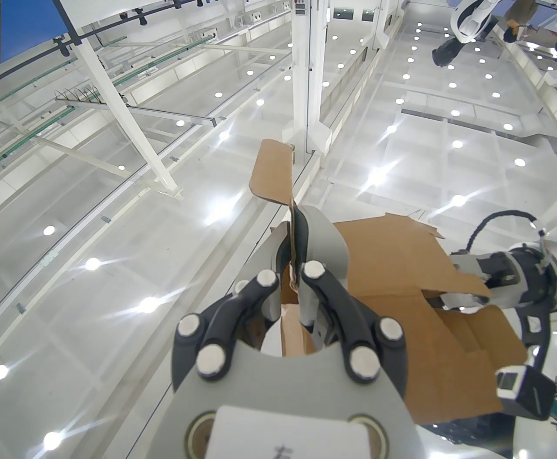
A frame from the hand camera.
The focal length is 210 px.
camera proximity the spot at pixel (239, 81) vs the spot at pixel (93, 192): the spot at pixel (93, 192)
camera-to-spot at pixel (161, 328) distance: 3.33 meters
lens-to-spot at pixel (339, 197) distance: 4.86 meters
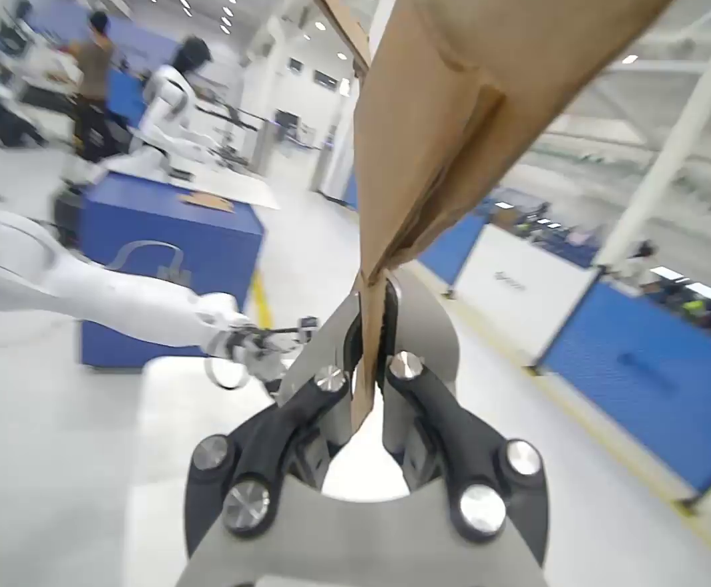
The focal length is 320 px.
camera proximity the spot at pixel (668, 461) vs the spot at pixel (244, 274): the spot at pixel (244, 274)
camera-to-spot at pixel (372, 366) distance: 0.10 meters
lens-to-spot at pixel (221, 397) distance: 0.72 meters
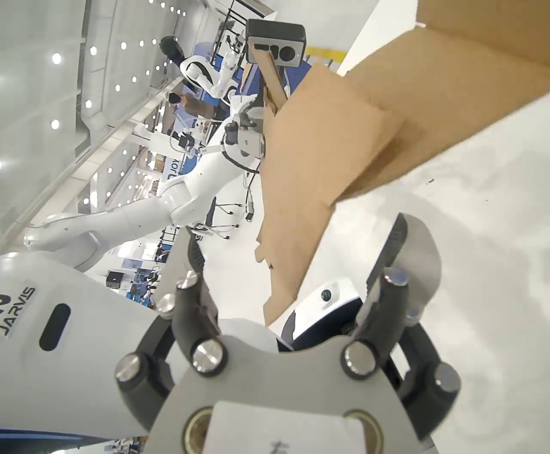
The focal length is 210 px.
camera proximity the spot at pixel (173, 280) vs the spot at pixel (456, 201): the spot at pixel (173, 280)
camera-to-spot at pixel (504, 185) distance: 0.23 meters
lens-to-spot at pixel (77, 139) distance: 4.30 meters
